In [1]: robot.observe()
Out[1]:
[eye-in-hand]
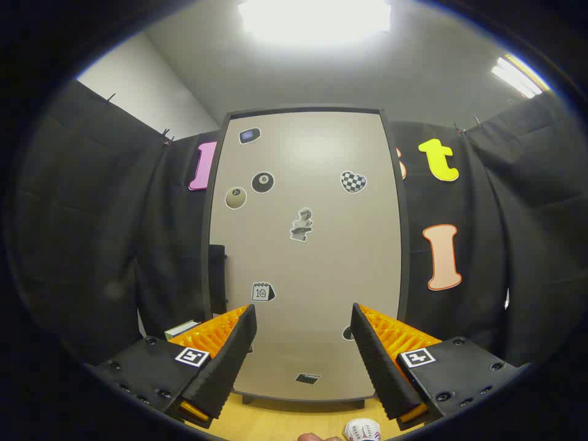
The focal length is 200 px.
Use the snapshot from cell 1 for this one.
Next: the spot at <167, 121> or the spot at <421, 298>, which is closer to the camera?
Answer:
the spot at <421, 298>
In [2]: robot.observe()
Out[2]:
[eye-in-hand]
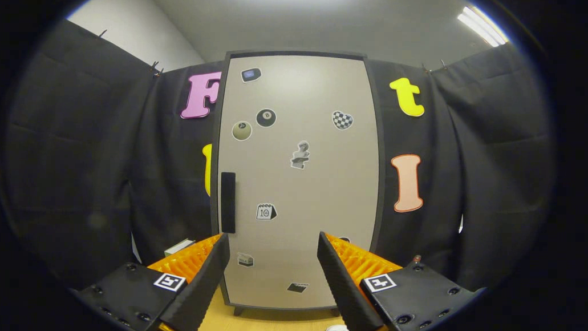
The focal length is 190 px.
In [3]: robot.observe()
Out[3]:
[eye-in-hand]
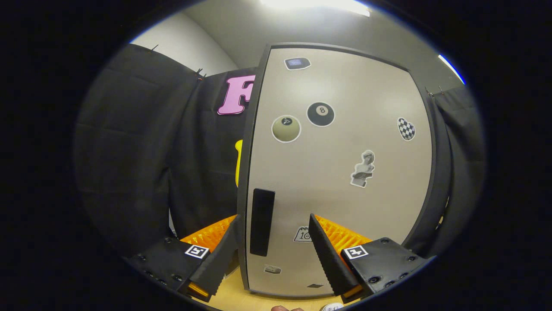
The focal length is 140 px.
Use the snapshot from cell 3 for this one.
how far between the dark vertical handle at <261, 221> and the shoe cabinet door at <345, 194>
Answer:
142 millimeters
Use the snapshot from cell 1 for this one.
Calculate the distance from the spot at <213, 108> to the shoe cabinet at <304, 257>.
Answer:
2257 millimeters
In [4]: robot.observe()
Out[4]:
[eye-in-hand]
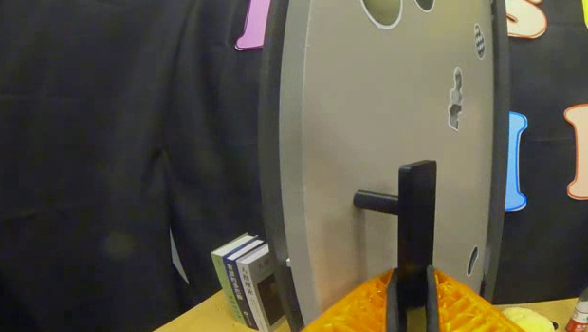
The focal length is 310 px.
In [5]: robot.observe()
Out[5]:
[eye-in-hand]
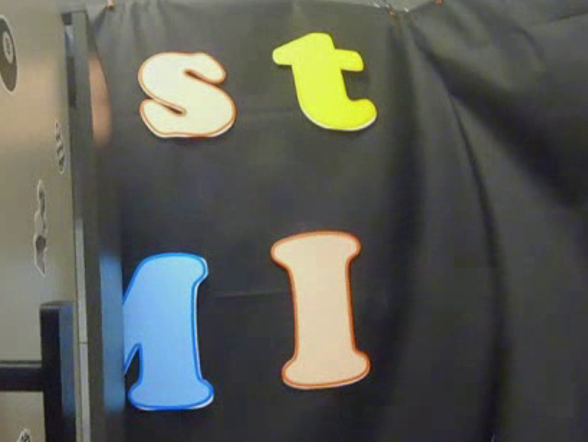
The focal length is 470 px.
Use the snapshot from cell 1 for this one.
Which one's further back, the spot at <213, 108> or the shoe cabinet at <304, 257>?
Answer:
the spot at <213, 108>
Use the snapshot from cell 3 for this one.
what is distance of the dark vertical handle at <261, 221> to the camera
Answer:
213 millimeters
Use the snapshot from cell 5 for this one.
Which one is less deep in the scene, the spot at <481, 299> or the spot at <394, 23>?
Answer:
the spot at <481, 299>
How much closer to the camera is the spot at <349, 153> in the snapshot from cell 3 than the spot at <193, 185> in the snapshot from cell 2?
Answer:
582 millimeters
